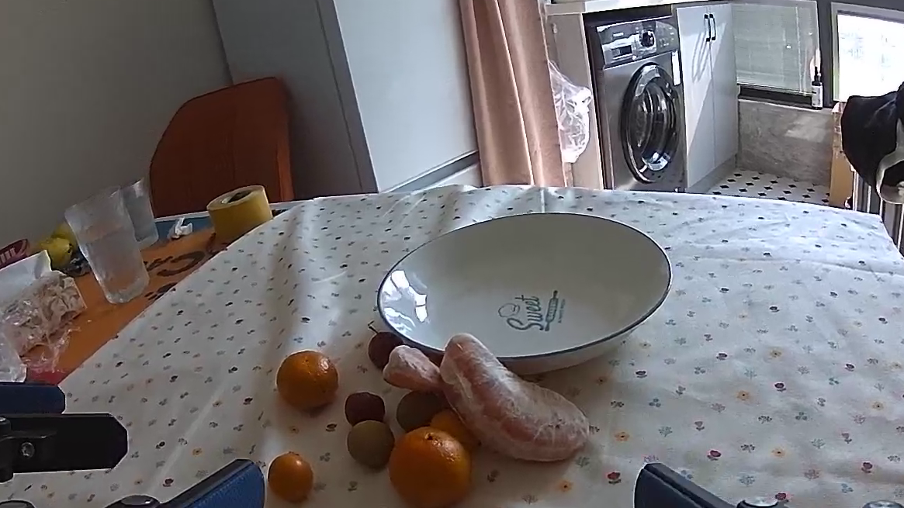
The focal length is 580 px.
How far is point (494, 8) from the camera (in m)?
1.216
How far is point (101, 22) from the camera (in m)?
1.112
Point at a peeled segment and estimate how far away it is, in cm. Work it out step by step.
Pixel: (517, 418)
Edge pixels: (440, 364), (573, 453)
Apparent size = sqrt((573 - 440)^2 + (453 - 364)^2) = 160 px
Real size ≈ 8.6 cm
Distance = focal length * real size / apparent size = 580 * 8.6 / 160 = 31.2 cm
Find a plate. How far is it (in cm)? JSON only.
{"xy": [552, 292], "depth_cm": 44.0}
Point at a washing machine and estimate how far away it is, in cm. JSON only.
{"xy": [634, 54], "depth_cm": 171.1}
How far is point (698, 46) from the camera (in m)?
2.028
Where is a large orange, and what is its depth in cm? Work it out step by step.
Pixel: (431, 467)
Edge pixels: (400, 439), (460, 499)
Apparent size = sqrt((460 - 400)^2 + (499 - 439)^2) = 85 px
Real size ≈ 4.3 cm
Distance = focal length * real size / apparent size = 580 * 4.3 / 85 = 29.3 cm
